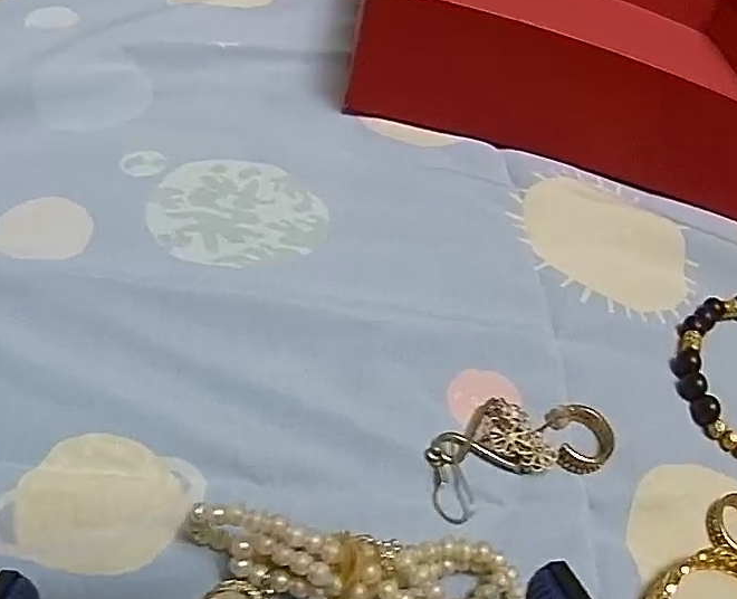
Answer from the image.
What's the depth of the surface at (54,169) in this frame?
194 mm.
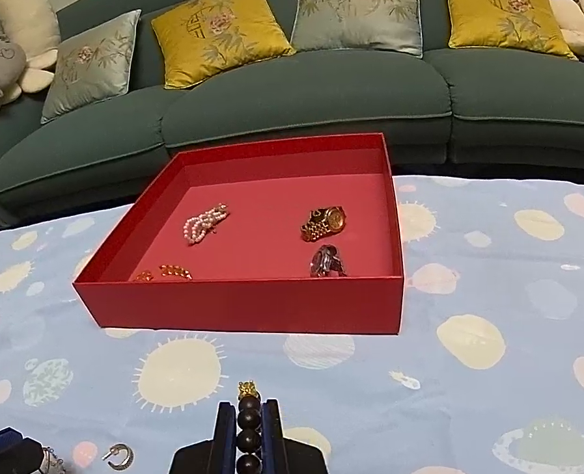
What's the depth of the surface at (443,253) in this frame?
314 mm.
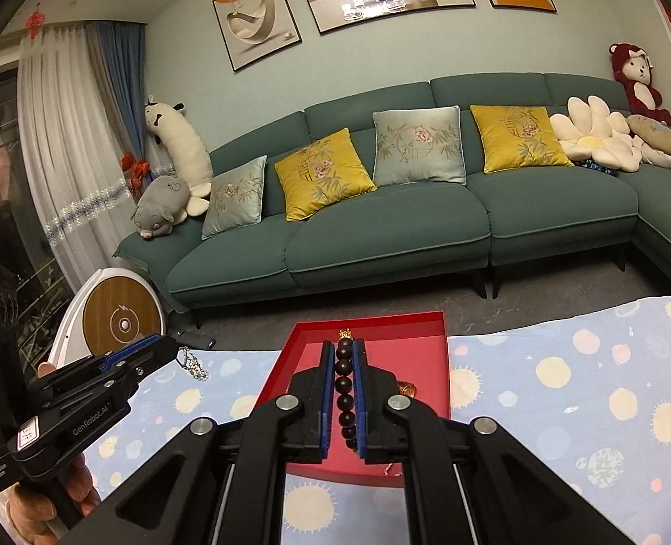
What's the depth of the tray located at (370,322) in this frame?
420 mm.
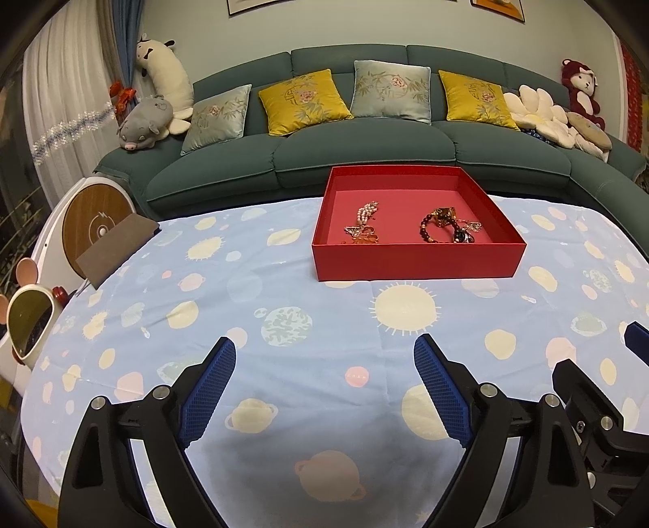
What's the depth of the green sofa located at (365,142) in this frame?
835 mm.
